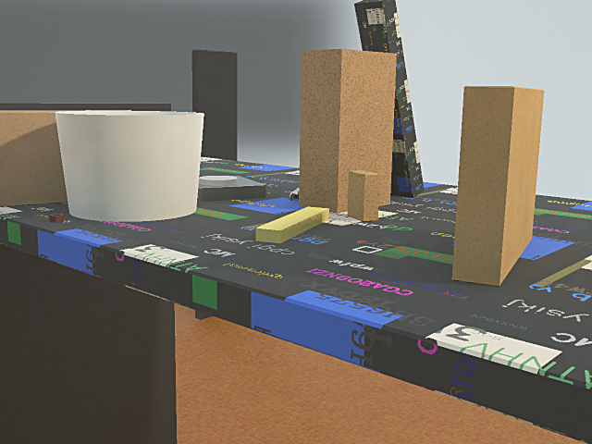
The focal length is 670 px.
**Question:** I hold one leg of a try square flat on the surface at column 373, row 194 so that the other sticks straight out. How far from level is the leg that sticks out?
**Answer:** 0°

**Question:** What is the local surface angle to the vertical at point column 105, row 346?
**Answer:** 0°

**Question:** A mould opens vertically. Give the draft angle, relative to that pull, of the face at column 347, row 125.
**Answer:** 0°

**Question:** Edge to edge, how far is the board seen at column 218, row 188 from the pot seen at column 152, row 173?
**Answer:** 0.012 meters

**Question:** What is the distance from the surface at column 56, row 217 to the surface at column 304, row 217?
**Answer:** 0.249 meters

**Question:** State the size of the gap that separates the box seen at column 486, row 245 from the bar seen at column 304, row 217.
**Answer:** 0.164 meters

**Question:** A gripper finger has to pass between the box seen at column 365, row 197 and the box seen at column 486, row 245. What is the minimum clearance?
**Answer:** 0.125 meters

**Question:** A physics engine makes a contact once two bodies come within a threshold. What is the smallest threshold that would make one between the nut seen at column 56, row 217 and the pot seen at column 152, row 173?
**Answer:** 0.018 meters

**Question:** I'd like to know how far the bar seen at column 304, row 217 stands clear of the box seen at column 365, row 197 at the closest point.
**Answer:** 0.028 meters

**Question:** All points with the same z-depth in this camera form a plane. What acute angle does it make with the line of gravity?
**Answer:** 11°

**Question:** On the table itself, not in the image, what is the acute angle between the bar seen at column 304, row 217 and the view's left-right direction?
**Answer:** 68°

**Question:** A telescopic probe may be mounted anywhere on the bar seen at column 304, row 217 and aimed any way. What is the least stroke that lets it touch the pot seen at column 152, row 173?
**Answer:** 0.120 meters

